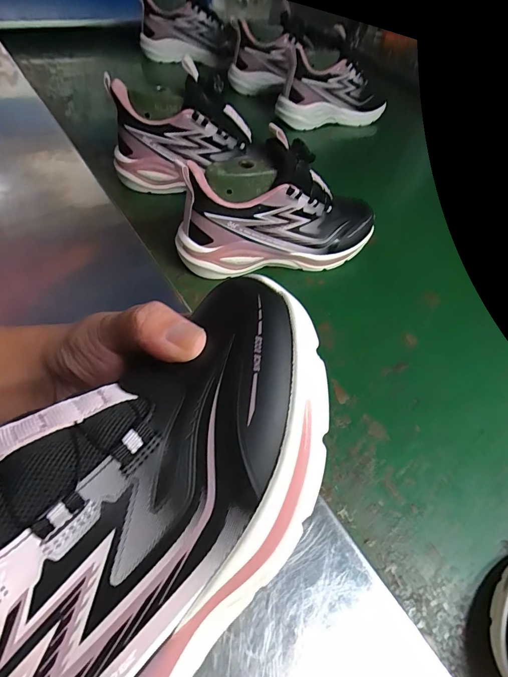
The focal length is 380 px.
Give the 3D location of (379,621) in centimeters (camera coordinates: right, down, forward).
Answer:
(7.6, 17.1, 23.0)

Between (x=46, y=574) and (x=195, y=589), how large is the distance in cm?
4.8

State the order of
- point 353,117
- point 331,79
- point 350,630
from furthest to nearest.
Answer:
point 353,117 > point 331,79 > point 350,630

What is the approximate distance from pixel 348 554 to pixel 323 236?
1.027ft

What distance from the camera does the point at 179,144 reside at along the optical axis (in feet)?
1.507

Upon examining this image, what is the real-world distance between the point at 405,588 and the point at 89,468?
249 millimetres

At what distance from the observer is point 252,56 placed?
683 millimetres

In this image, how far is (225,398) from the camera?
0.147 m

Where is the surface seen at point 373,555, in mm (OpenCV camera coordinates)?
(87, 158, 278)

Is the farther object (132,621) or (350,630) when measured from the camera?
(350,630)

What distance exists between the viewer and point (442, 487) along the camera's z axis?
1.043 feet

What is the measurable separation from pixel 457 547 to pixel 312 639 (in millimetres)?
140

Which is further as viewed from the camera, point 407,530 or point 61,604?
point 407,530

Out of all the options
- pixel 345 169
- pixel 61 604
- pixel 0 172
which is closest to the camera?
pixel 61 604

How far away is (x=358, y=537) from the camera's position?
283mm

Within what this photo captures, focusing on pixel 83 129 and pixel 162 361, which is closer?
pixel 162 361

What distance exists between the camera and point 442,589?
270mm

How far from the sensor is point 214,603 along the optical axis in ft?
0.446

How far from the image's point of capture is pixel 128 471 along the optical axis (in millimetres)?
132

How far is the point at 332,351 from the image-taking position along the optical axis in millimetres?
388

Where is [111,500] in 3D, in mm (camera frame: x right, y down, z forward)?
(-48, 55, 128)

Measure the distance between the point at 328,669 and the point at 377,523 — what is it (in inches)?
4.14

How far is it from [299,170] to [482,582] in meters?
0.375
